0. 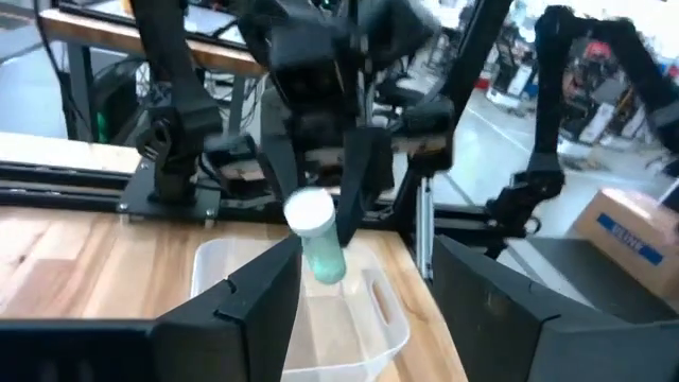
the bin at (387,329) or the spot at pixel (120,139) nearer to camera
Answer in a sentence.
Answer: Between the spot at pixel (120,139) and the bin at (387,329), the nearer to the camera turns out to be the bin at (387,329).
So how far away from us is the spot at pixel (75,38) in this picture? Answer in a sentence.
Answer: As far as I can tell, the spot at pixel (75,38) is 116.3 centimeters from the camera.
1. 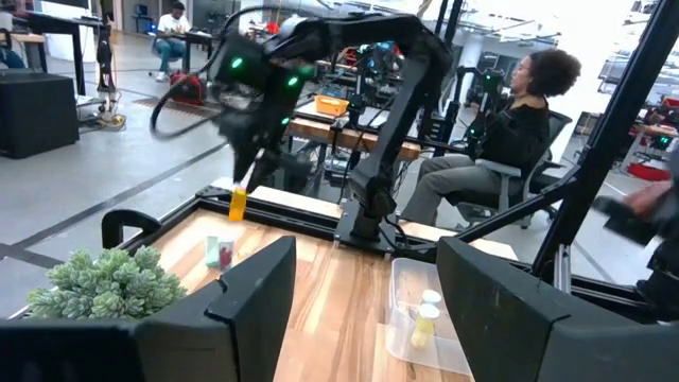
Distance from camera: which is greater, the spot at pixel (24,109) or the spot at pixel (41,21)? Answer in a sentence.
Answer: Of the spot at pixel (24,109) and the spot at pixel (41,21), the one sitting further away is the spot at pixel (41,21).
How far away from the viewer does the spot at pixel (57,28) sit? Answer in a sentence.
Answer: Measured from the camera, the spot at pixel (57,28) is 323.7 centimeters away.
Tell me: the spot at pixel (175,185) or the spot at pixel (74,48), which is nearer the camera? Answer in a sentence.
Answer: Of the two, the spot at pixel (175,185) and the spot at pixel (74,48), the one nearest the camera is the spot at pixel (175,185).
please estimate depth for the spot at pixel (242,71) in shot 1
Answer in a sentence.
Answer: From the lens, the spot at pixel (242,71) in shot 1 is about 45.8 centimeters away.
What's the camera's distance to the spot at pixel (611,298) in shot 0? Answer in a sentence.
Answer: The depth of the spot at pixel (611,298) in shot 0 is 208.6 centimeters.
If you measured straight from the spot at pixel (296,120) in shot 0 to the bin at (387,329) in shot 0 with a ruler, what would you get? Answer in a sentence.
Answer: A string stretched from the spot at pixel (296,120) in shot 0 to the bin at (387,329) in shot 0 would measure 23.7 centimeters.
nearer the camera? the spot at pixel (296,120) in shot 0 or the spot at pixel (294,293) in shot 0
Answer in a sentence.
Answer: Looking at the spot at pixel (296,120) in shot 0 and the spot at pixel (294,293) in shot 0, the camera sits closer to the spot at pixel (294,293) in shot 0.
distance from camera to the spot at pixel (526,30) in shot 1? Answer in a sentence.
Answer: The spot at pixel (526,30) in shot 1 has a depth from the camera of 408.0 centimeters.
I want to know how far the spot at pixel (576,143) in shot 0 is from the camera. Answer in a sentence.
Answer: The distance from the camera to the spot at pixel (576,143) in shot 0 is 469.8 centimeters.
